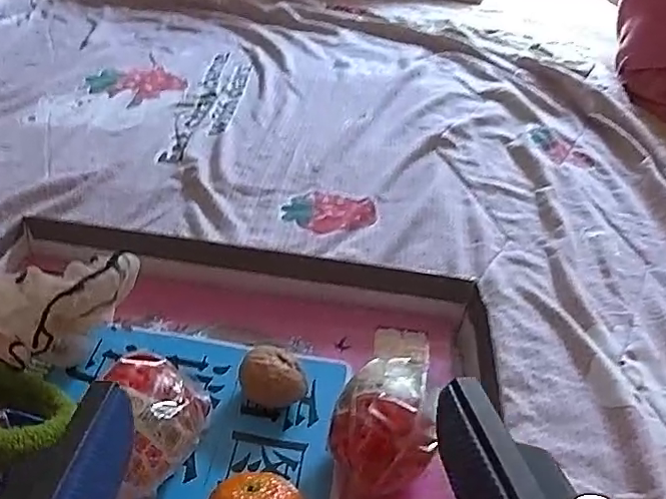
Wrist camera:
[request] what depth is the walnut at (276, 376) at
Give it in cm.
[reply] 29.5 cm.
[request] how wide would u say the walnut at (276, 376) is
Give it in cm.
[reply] 3.3 cm.
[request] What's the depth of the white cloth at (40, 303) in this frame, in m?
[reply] 0.267 m.
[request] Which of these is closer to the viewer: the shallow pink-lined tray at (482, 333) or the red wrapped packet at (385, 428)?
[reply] The red wrapped packet.
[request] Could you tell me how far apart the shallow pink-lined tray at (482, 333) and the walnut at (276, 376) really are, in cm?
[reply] 12.2 cm.
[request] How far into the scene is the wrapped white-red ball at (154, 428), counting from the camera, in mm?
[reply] 236 mm.
